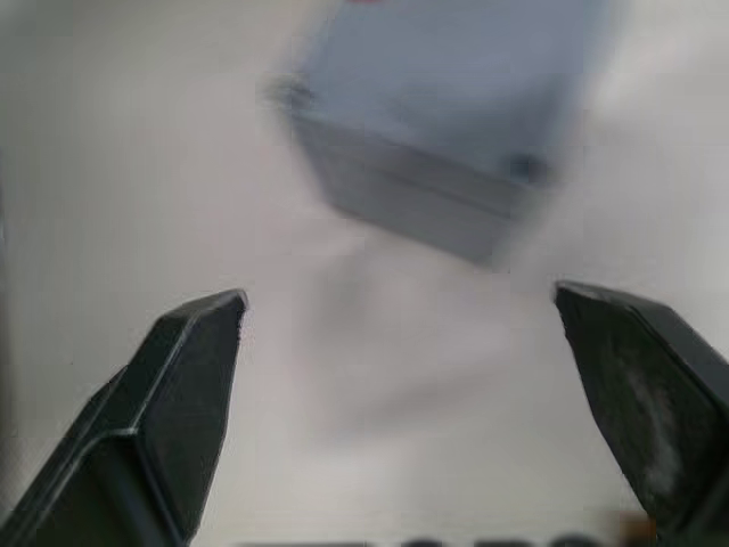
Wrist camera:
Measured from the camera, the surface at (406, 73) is 11.2 cm away.
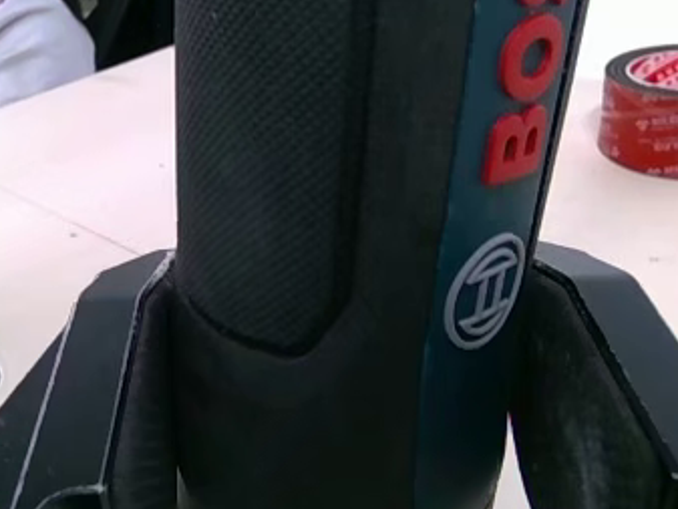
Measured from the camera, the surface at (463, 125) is 6.2 cm away.
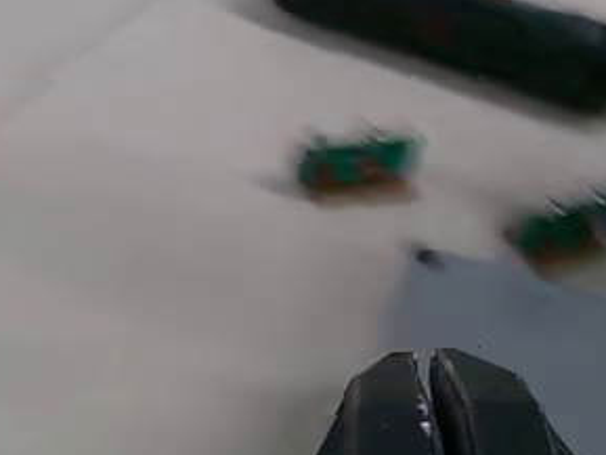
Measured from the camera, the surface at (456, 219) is 30.9 cm away.
